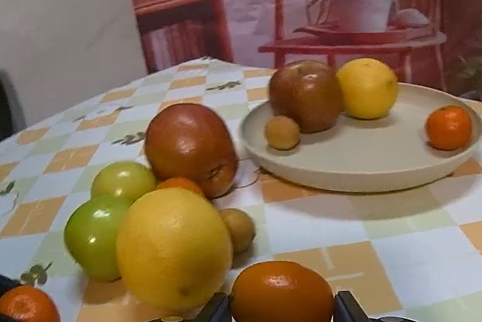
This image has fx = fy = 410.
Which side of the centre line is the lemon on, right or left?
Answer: right
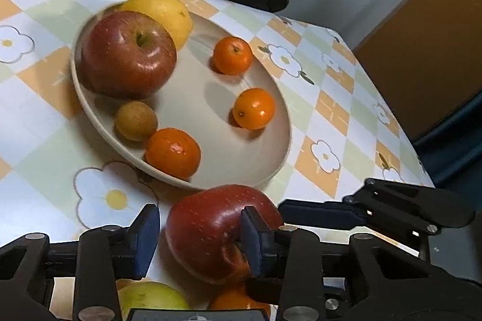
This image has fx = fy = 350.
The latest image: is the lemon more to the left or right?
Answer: left
